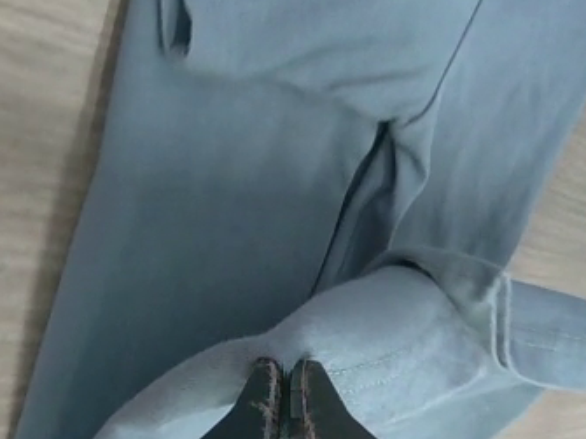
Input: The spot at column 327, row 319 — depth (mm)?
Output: 173 mm
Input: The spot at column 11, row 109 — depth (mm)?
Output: 193 mm
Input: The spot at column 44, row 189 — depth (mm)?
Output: 205 mm
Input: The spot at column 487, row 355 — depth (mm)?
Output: 216 mm
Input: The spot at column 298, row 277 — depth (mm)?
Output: 268 mm
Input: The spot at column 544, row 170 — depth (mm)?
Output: 347 mm
